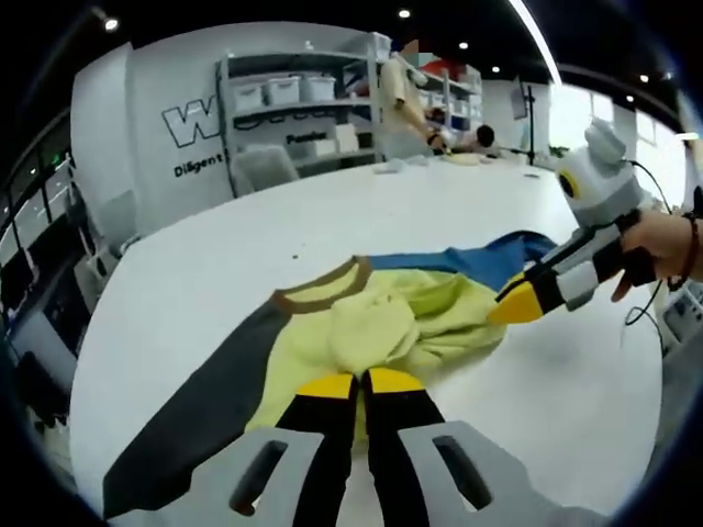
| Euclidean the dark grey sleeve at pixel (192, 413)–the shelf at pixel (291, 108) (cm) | 221 |
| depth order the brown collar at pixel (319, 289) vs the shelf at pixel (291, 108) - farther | shelf |
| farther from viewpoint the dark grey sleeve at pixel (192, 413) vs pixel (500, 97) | pixel (500, 97) |
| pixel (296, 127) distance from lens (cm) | 228 |
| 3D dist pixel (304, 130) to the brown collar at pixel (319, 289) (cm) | 267 |
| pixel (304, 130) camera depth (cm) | 236 |
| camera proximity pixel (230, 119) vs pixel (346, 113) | pixel (230, 119) |
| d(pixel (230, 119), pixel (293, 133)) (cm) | 104 |
